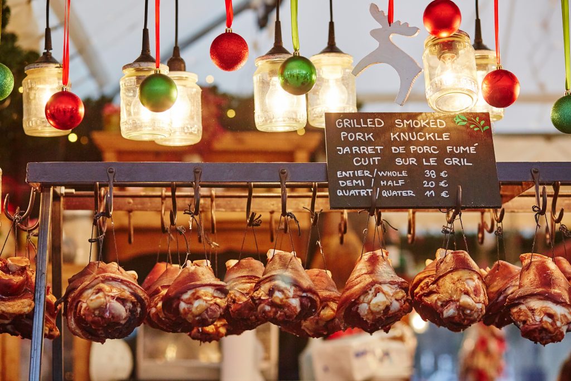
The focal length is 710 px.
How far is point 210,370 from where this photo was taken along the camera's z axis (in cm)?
412

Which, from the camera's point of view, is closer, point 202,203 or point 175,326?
point 175,326

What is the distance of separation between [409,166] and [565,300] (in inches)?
25.8

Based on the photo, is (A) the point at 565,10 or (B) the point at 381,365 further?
(B) the point at 381,365

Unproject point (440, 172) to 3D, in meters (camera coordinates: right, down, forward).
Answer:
(0.51, -0.06, 2.33)

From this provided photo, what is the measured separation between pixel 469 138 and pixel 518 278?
50cm

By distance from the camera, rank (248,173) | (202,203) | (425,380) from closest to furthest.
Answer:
(248,173) < (202,203) < (425,380)

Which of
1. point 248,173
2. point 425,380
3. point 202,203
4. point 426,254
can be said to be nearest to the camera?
point 248,173

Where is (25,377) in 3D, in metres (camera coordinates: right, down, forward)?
(-1.39, 1.00, 3.80)

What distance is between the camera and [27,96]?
2730 mm

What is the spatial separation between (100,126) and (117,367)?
137cm

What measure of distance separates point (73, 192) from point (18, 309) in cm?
64

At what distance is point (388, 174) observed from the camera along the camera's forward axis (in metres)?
2.31

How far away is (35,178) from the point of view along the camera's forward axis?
2256 millimetres

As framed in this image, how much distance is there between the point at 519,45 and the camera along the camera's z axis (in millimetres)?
4387

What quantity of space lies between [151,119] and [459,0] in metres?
2.39

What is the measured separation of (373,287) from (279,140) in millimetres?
1792

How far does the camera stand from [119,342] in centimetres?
412

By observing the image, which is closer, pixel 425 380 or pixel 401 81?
pixel 401 81

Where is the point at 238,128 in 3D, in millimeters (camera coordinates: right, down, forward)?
(-252, -335, 3859)

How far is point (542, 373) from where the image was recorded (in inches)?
229

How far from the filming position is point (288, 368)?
4258 millimetres

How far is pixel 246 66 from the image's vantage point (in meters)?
4.10
